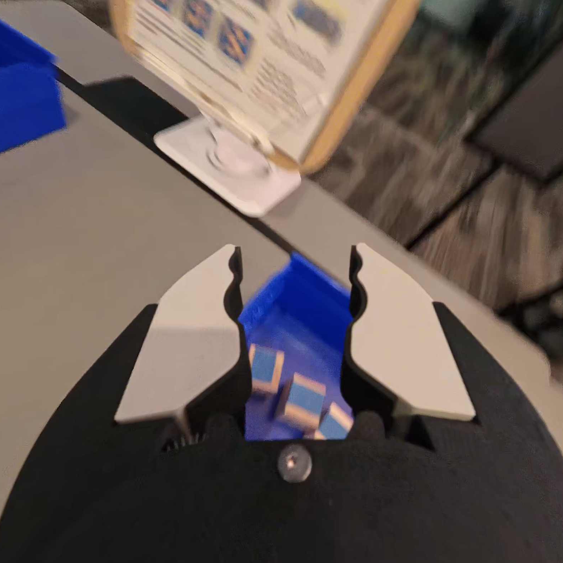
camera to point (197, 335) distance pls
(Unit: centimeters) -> About 8.3 centimeters.
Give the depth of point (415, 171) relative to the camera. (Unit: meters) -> Around 2.105 meters.
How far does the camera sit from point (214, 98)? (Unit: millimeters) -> About 350 millimeters.
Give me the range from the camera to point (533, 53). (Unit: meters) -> I'd estimate 3.981 meters.
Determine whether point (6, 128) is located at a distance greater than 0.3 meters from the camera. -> Yes.
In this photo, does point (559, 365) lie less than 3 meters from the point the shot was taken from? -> Yes.
